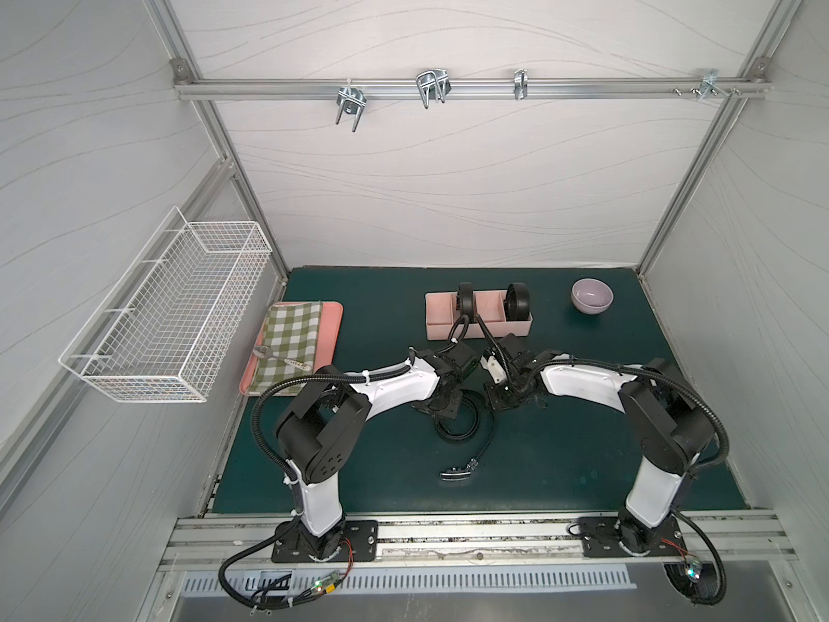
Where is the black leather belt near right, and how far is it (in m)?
(464, 301), 0.985 m
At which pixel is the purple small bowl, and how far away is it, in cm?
(589, 296), 113.8 cm
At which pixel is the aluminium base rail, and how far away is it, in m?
(209, 540), 0.761 m
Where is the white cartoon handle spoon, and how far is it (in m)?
(262, 351), 1.001 m
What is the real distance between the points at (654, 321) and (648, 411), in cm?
72.3
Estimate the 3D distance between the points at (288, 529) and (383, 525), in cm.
18.7
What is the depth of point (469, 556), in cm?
74.1
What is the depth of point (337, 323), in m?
1.087
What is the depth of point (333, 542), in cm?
66.9
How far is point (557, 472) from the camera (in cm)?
84.2
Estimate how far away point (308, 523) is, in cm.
61.8
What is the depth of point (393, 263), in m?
1.247
